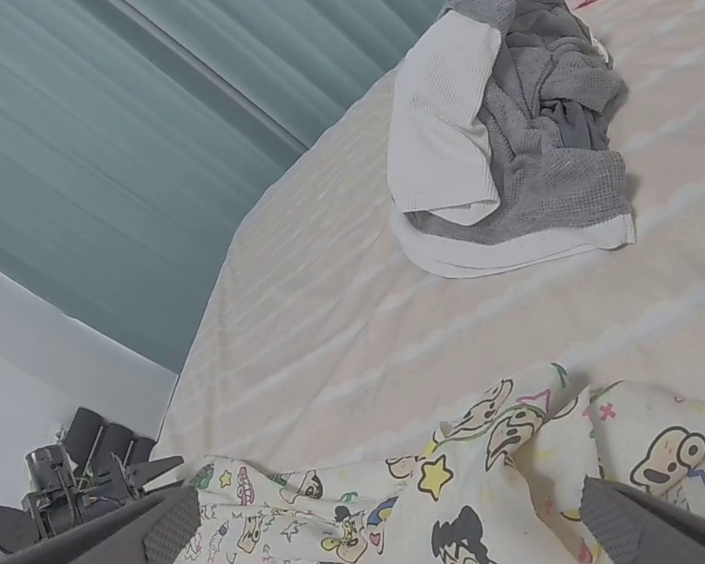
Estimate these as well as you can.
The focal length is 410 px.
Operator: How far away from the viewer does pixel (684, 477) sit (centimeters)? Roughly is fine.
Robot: Roughly 15 centimeters.
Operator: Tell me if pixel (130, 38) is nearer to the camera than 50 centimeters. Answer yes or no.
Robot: No.
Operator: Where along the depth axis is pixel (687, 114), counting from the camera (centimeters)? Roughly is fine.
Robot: Roughly 25 centimeters.
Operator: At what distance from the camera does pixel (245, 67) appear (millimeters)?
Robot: Roughly 1316 millimeters.
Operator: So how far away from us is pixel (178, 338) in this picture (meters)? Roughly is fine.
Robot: Roughly 2.18 meters.
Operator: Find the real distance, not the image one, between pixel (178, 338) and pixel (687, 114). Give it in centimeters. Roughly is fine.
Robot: Roughly 234 centimeters.
